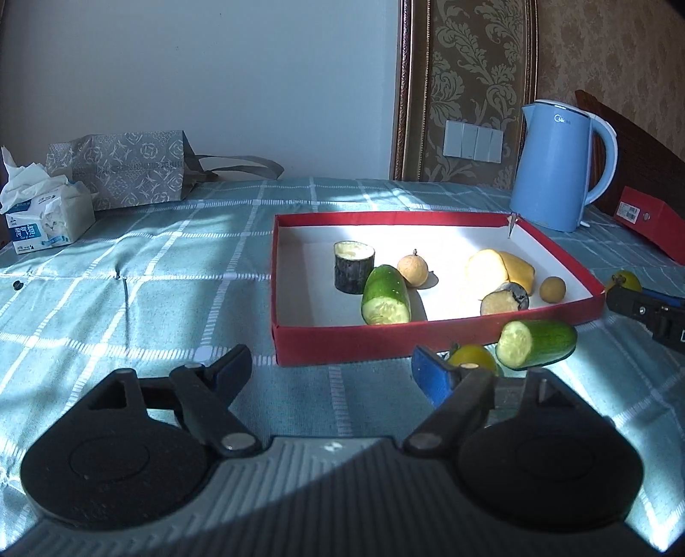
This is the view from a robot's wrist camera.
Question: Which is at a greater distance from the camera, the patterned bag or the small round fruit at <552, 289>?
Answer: the patterned bag

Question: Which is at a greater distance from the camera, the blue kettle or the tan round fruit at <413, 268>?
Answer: the blue kettle

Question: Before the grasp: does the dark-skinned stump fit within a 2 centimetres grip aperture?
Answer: no

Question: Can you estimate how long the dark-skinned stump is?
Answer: ~4.6 centimetres

